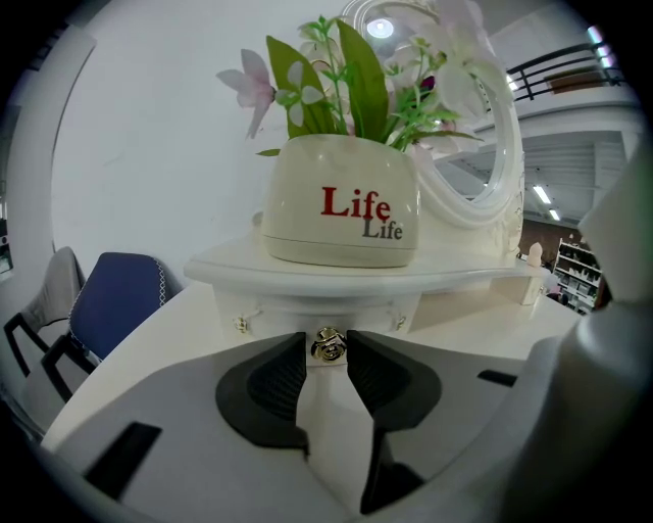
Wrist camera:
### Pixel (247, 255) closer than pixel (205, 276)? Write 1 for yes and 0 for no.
0

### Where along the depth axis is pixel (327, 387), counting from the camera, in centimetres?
Approximately 10.0 centimetres.

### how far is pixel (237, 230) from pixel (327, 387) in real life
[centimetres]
Approximately 23.4 centimetres.

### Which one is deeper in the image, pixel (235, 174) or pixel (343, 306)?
Pixel (235, 174).

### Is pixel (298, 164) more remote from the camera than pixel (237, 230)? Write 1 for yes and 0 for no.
0

